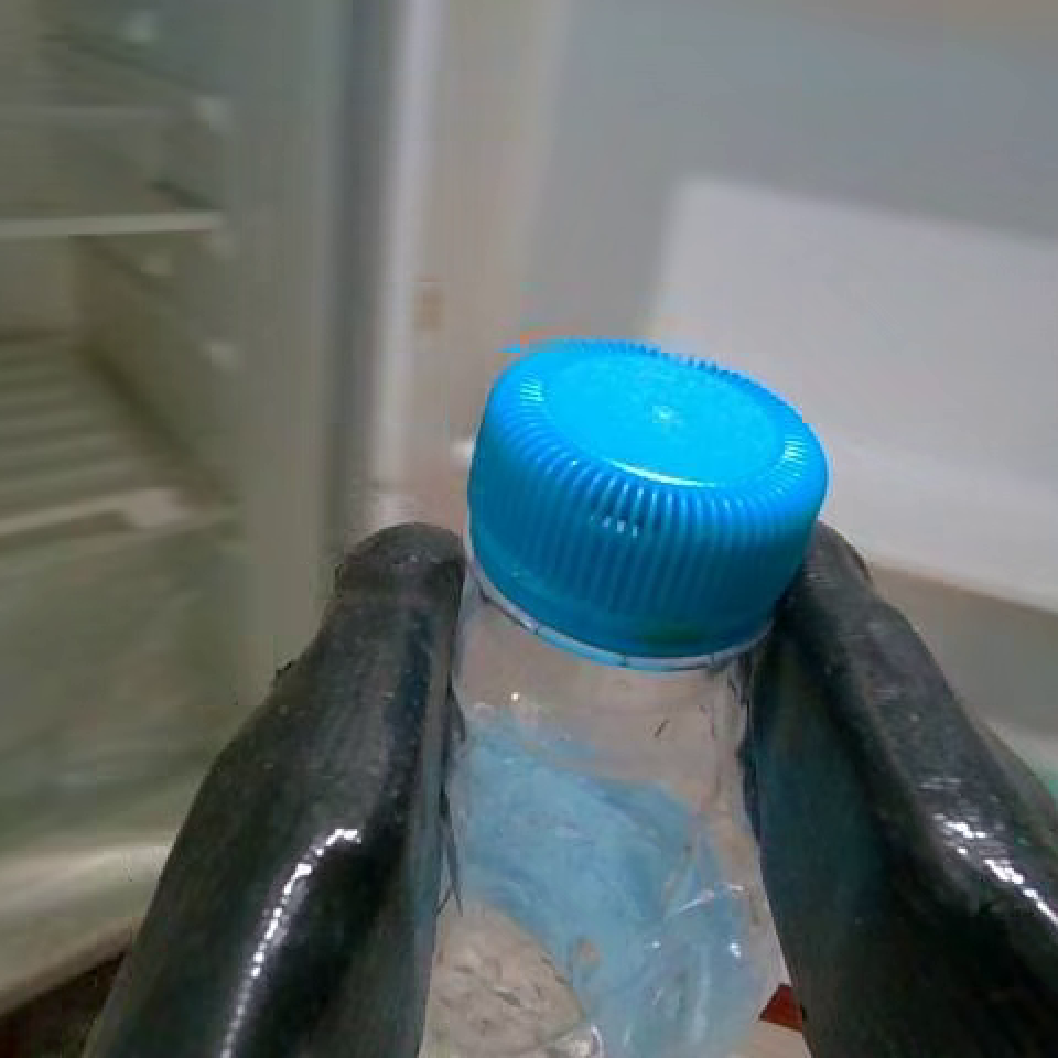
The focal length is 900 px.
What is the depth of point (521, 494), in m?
0.074
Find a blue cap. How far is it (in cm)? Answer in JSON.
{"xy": [642, 488], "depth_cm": 6.9}
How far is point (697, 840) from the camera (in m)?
0.092
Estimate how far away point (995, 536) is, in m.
0.313
